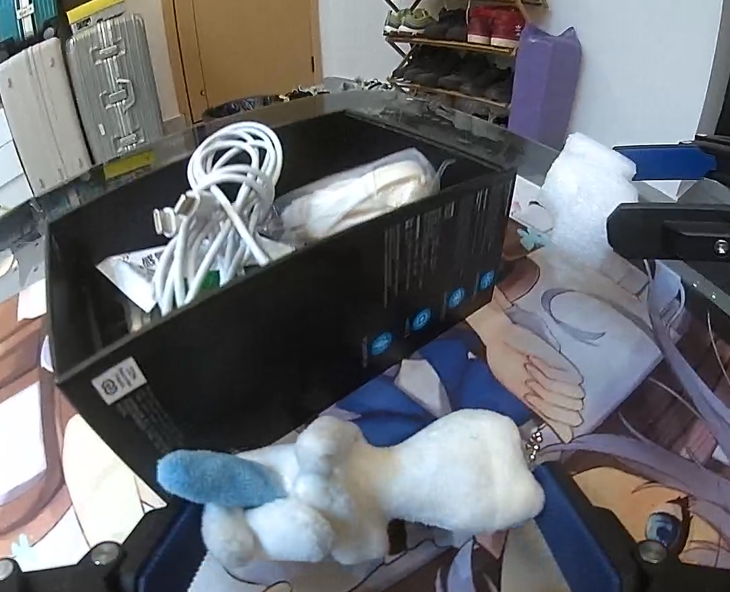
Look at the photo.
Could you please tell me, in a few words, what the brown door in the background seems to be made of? Wood, it seems
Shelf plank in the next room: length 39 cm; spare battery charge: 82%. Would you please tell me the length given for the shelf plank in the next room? The shelf plank in the next room is given as 39 cm long.
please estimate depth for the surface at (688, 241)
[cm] Close to 9.7 cm.
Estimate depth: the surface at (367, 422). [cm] Its depth is about 15.2 cm.
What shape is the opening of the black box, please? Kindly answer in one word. Rectangular
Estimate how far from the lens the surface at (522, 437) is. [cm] 14.4 cm or so.
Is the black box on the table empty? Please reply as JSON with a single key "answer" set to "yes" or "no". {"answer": "no"}
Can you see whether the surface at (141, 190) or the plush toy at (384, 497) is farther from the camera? The surface at (141, 190) is more distant.
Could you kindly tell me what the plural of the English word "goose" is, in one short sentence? The plural of "goose" is "geese".
